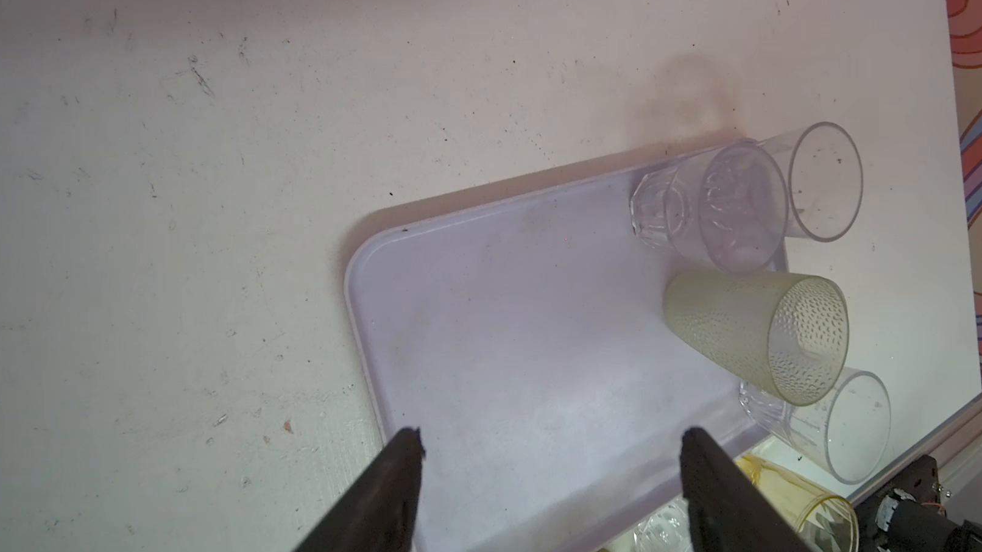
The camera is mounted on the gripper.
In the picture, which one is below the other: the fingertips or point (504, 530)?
point (504, 530)
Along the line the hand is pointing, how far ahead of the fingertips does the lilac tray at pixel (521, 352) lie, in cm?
17.2 cm
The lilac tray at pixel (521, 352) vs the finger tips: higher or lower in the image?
higher
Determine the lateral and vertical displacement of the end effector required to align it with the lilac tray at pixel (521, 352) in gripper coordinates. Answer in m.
0.020 m left, 0.131 m down
